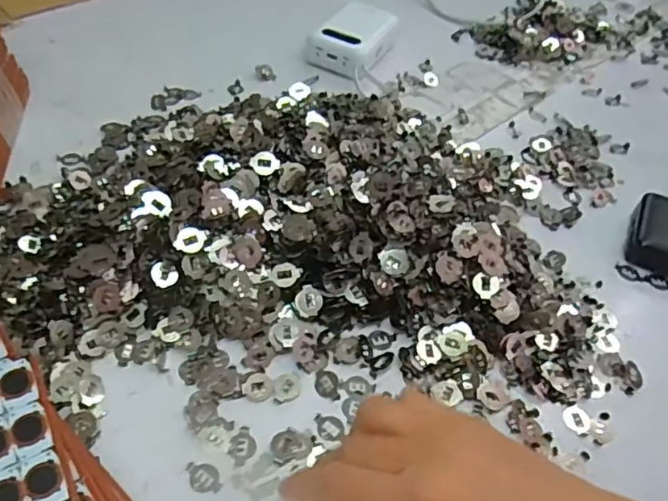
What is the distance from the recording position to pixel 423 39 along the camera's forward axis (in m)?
0.692

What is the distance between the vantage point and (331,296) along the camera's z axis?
0.393m

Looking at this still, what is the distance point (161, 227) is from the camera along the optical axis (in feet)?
1.256

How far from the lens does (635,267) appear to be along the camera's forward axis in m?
0.472

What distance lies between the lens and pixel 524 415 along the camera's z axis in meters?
0.371

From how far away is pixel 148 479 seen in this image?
318 mm

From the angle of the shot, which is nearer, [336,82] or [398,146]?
[398,146]

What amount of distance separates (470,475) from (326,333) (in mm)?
160

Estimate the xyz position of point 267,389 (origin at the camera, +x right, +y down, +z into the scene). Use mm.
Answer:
(-42, 87, 360)

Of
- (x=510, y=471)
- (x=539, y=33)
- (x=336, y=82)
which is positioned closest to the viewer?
(x=510, y=471)

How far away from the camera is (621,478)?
13.86 inches

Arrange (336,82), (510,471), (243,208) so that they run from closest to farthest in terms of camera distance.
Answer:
(510,471), (243,208), (336,82)

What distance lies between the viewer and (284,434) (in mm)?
341

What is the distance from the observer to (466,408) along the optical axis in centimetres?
36.8

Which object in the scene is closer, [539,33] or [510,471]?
[510,471]

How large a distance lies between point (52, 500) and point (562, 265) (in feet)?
1.256

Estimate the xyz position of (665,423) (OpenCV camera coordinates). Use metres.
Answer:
(0.212, 0.112, 0.381)

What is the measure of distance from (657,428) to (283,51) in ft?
1.668

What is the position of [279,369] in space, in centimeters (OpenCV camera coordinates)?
(-3.5, 7.7, 36.8)

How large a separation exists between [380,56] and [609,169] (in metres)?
0.257

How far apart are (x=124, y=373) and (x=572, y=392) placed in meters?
0.291

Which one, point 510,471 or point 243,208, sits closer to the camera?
point 510,471

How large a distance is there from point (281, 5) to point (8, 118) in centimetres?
37.1
